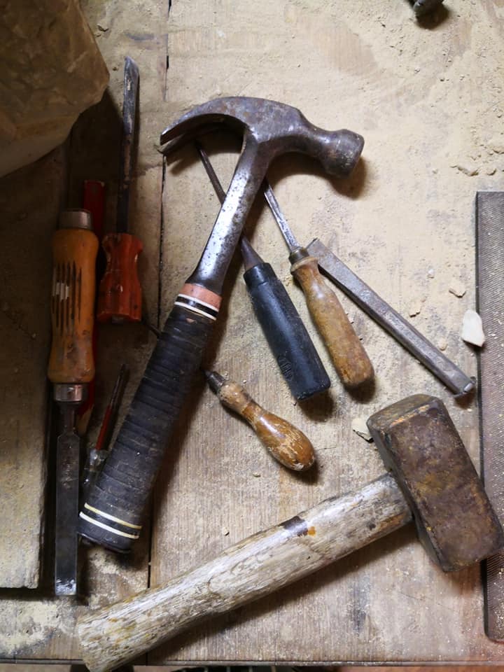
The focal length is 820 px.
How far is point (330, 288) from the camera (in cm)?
60.8
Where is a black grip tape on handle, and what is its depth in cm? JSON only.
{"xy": [145, 433], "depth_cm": 56.2}
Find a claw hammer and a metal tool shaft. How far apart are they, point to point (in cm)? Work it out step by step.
Claw hammer: pixel (198, 307), depth: about 56.8 cm
Metal tool shaft: pixel (67, 504), depth: about 57.1 cm
Offset in the image plane: about 16.4 cm
Depth offset = 57.1 - 56.8 = 0.3 cm
Straight-line distance = sqrt(offset in the image plane^2 + depth offset^2) = sqrt(16.4^2 + 0.3^2) = 16.4 cm
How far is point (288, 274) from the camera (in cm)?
61.2
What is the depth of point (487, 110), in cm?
62.8
